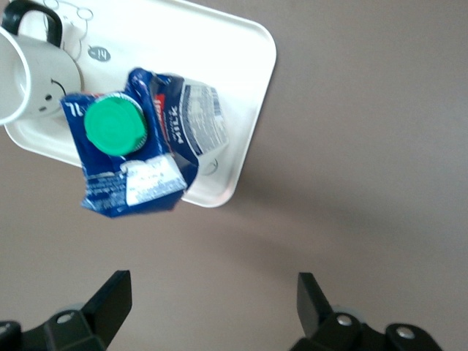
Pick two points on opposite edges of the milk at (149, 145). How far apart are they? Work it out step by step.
Physical size ≈ 8.3 cm
Endpoints: (134, 68), (162, 209)
Size in pixels = sqrt((162 - 134)^2 + (209 - 68)^2) = 144 px
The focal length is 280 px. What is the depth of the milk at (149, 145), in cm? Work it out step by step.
Depth = focal length * physical size / size in pixels = 280 * 8.3 / 144 = 16.1 cm
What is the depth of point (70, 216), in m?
0.399
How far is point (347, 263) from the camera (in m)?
0.374
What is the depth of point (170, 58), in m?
0.330
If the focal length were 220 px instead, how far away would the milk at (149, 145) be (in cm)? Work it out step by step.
Depth = focal length * physical size / size in pixels = 220 * 8.3 / 144 = 12.7 cm
